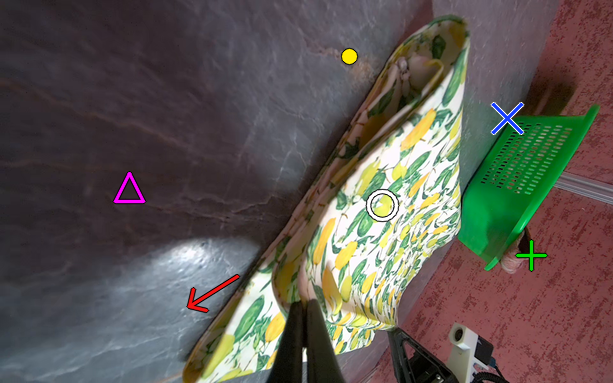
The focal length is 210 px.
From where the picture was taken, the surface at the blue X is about 41.2 centimetres away.
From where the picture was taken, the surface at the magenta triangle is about 6.3 centimetres away.
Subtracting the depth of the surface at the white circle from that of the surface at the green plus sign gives 17.0 centimetres.
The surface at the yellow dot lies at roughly 9.7 centimetres from the camera.
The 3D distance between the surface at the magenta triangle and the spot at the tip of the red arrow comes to 5.9 centimetres.
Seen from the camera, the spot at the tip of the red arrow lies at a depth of 9.6 centimetres.
